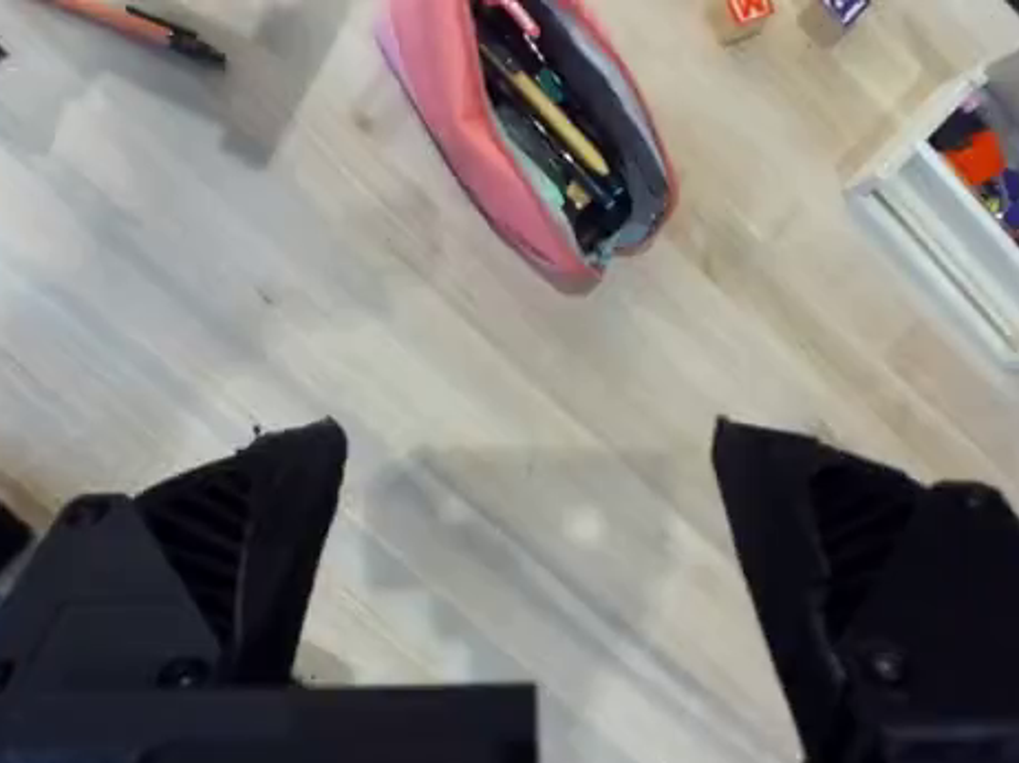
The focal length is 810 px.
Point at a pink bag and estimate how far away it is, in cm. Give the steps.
Pixel: (442, 65)
Endpoints: (452, 168), (621, 64)
Span in the image = √((621 − 452)² + (168 − 64)²) = 198 px
Real span ≈ 12.0 cm
Distance from the camera = focal length × real span / span in the image = 810 × 12.0 / 198 = 49.1 cm
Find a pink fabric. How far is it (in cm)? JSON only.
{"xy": [530, 232], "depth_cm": 50.1}
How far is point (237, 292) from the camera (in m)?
0.512
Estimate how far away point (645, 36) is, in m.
0.558
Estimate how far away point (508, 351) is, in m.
0.539
